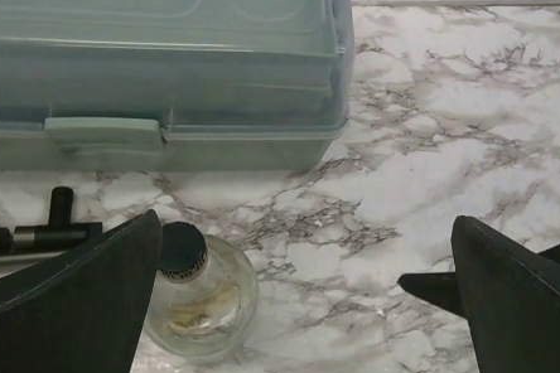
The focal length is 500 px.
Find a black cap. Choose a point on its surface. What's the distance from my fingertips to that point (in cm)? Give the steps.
Where the fingertips would meet: pixel (305, 227), depth ≈ 14.9 cm
Black cap: pixel (182, 260), depth ≈ 24.9 cm
Ahead = object depth - fingertip depth = 24.9 - 14.9 = 10.0 cm
Right of the fingertips ≈ -6.7 cm
Down from the fingertips ≈ 2.9 cm
Total distance = √(ahead² + right² + down²) = √(10.0² + (-6.7)² + 2.9²) = 12.4 cm
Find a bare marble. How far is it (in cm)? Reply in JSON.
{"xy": [516, 117], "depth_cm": 64.0}
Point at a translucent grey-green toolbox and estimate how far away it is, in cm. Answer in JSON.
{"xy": [117, 23], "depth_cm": 35.8}
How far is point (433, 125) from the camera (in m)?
0.614
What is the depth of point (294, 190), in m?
0.548
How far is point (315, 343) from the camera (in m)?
0.483
